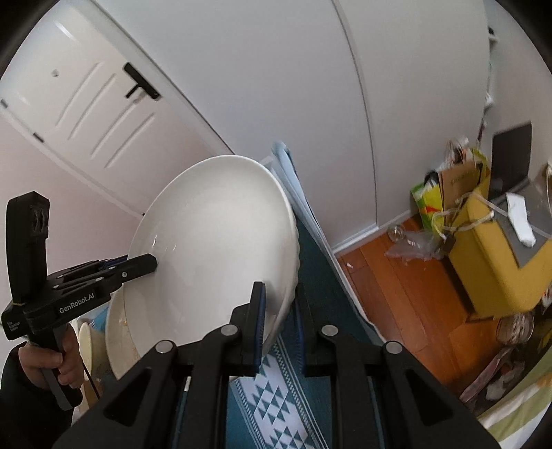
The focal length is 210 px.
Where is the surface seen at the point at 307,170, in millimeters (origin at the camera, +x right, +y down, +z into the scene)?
(75, -157, 490)

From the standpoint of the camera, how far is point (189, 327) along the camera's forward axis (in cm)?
15.1

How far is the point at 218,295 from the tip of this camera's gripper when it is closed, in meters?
0.051

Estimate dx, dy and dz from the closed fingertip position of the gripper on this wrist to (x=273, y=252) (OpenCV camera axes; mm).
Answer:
(-2, -25, 8)

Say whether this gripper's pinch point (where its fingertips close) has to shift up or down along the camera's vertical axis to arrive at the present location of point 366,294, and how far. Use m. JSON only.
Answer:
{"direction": "down", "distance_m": 0.210}

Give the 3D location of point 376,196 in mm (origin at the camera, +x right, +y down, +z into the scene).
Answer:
(340, -132, 653)

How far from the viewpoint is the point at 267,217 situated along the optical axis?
0.146m

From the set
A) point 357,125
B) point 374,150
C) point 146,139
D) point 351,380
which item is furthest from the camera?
point 146,139

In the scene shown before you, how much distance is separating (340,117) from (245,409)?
503 millimetres

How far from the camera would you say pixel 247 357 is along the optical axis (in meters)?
0.066

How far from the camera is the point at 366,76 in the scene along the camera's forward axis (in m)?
0.297

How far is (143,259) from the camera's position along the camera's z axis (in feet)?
0.570

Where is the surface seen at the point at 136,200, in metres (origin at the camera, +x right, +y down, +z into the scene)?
(-0.950, -0.236, 1.207)

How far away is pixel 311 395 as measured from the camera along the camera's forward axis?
0.141 meters

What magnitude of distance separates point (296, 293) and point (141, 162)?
4.264 ft

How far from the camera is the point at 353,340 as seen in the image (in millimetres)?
68

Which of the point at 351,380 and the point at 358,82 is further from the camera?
the point at 358,82

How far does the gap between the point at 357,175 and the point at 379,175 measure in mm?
87

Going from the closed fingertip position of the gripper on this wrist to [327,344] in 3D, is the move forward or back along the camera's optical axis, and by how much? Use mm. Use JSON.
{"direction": "back", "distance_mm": 59}

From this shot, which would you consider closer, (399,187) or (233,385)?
(233,385)

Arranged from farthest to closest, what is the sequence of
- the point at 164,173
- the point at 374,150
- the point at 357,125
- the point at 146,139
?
the point at 164,173 > the point at 146,139 > the point at 374,150 > the point at 357,125

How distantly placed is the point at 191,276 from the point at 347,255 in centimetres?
84.4

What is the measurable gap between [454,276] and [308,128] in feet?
2.733

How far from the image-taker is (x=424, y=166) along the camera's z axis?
57.5 centimetres

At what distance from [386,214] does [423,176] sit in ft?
0.719

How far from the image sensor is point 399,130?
1.412ft
